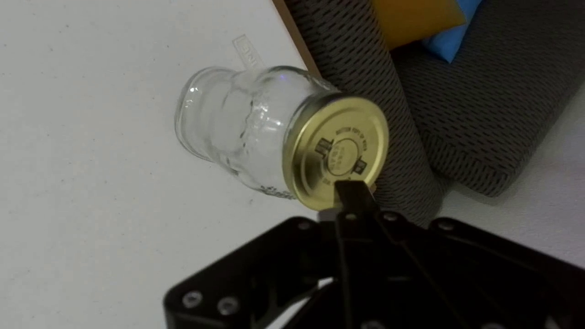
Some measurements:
**Question:** how far apart the spot at [124, 242] and the spot at [14, 27]
[cm]
**Answer:** 18.0 centimetres.

**Question:** What's the depth to the spot at [14, 27], in cm?
**Answer:** 22.1 centimetres.

**Question:** The spot at [378, 63] and the spot at [124, 242]: which is further from the camera?
**Answer:** The spot at [378, 63].

**Question:** How far away from the viewer does the spot at [21, 293] sit, in cm?
**Answer:** 26.1 centimetres.

